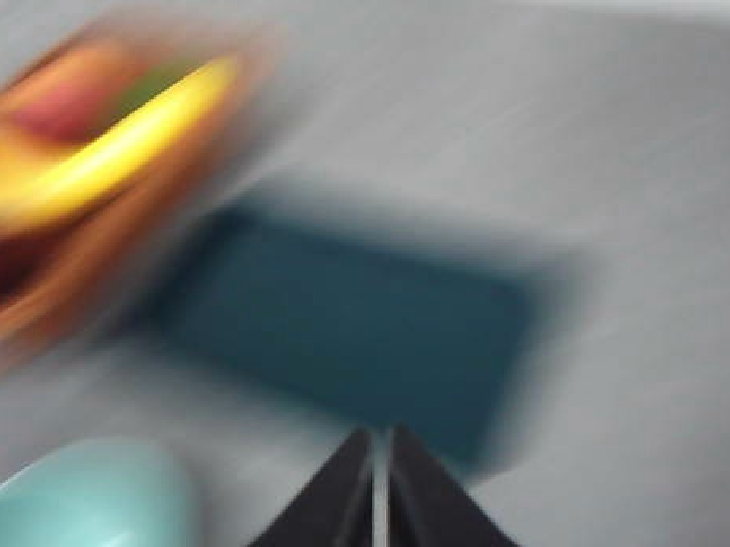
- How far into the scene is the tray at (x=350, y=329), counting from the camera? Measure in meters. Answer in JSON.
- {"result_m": 0.456}
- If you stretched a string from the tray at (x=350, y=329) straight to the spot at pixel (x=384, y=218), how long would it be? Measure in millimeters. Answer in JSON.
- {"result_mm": 102}
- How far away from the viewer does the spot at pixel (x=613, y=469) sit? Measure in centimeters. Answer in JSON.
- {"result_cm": 37.9}
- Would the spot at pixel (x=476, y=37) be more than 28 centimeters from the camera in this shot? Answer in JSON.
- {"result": true}
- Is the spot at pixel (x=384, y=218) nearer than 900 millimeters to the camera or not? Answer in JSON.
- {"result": true}
